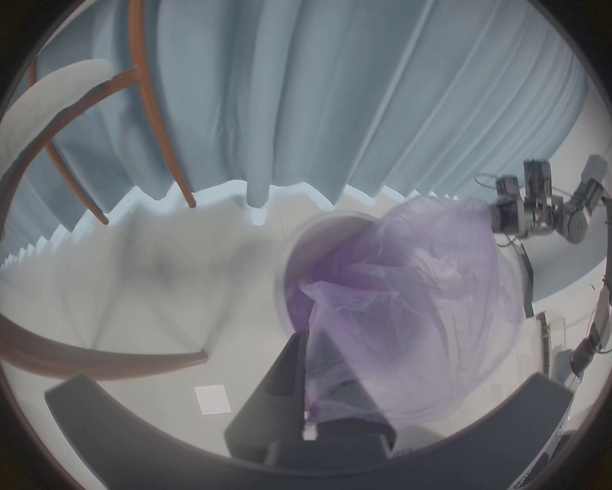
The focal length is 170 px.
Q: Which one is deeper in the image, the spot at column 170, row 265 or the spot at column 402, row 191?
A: The spot at column 402, row 191.
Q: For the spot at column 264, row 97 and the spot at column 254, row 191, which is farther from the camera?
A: The spot at column 254, row 191.
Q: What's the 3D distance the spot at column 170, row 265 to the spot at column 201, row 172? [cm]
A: 25.7 cm.
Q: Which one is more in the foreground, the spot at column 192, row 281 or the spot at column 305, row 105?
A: The spot at column 305, row 105.
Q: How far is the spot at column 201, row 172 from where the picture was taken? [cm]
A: 36.8 cm.
